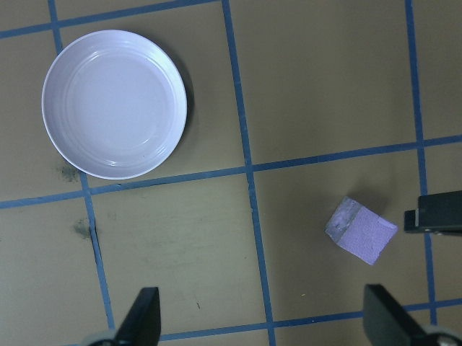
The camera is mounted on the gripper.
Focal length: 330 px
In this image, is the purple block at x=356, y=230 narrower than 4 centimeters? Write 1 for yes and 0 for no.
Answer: 0
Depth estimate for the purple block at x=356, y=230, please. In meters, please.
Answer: ~0.416 meters
